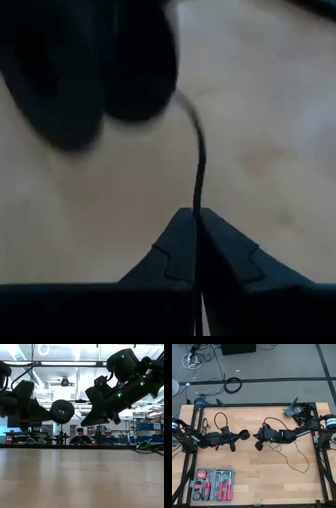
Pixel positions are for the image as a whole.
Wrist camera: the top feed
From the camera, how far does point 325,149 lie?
0.23 m

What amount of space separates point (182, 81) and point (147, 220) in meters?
0.16

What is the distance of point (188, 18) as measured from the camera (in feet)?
1.27

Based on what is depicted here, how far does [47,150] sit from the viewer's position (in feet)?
0.84

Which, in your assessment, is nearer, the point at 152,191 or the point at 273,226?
the point at 273,226

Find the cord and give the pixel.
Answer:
(201, 161)

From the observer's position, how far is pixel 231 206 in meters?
0.20

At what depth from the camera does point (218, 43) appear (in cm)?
33.9

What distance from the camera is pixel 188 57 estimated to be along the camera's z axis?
32.7 cm

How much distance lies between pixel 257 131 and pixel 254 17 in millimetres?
202

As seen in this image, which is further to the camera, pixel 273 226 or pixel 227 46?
pixel 227 46

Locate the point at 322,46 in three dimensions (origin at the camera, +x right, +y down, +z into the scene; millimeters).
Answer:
(161, -127, 314)

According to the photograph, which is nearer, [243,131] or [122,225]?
[122,225]

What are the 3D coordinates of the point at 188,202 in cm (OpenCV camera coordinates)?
(1.4, 2.3, 20.9)

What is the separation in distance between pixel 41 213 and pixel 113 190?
5.3 centimetres

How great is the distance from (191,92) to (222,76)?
38mm

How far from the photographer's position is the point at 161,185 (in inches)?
8.69

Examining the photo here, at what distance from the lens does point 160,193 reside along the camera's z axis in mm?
216
